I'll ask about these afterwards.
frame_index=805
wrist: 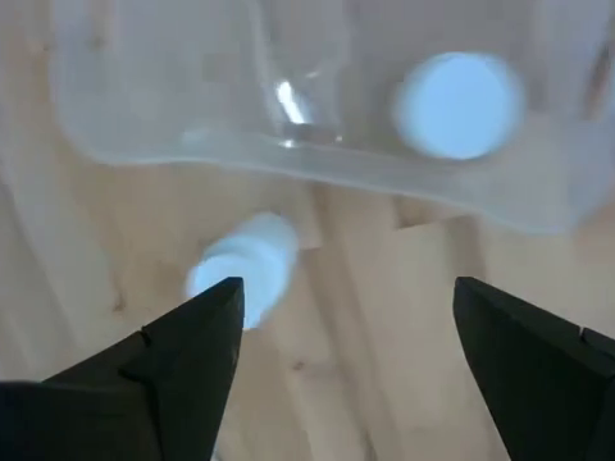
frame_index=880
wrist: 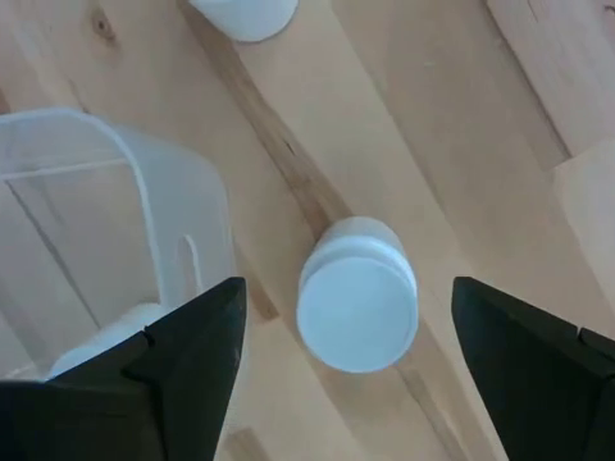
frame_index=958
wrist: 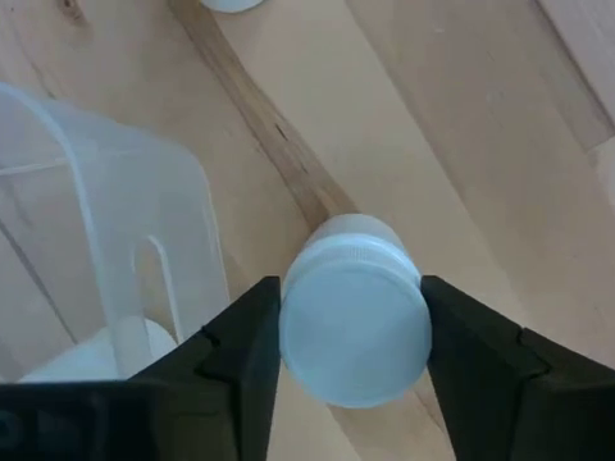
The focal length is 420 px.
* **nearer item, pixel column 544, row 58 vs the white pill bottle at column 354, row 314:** The white pill bottle at column 354, row 314
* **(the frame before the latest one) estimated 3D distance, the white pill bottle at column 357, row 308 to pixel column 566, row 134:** 5.2 inches
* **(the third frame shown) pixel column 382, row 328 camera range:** 4.0 inches
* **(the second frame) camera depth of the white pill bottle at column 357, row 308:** 5.2 inches
